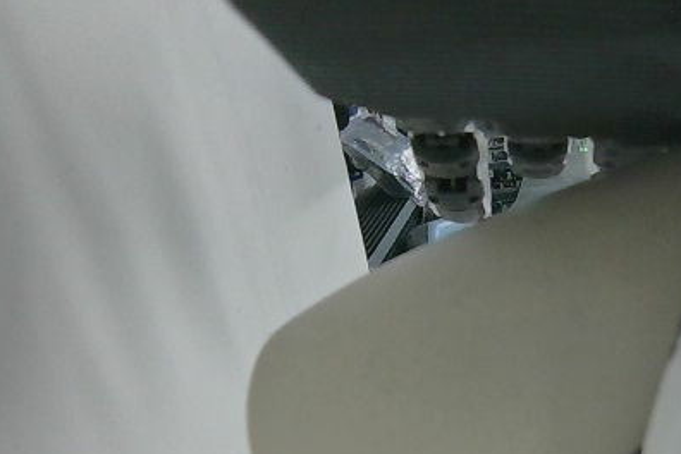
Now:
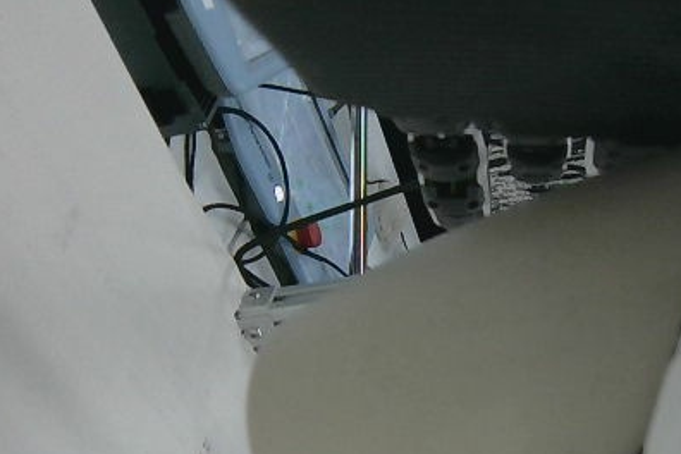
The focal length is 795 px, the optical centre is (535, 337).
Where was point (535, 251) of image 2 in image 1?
moved
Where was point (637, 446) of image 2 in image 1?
moved
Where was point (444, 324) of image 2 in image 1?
moved
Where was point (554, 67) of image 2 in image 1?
on the gripper
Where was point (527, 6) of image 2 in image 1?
on the gripper
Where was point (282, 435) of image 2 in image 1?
moved
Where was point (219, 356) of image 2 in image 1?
out of view
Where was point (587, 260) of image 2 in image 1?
moved
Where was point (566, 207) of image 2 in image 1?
on the gripper
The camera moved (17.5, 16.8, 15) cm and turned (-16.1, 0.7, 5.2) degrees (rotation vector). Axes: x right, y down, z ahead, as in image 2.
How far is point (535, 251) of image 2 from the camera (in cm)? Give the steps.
Match in image 1: it moved, so can't triangulate
Depth by eye ≈ 12.0 cm
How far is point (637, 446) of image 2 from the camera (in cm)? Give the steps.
Match in image 1: it moved, so can't triangulate
Depth by eye ≈ 11.2 cm
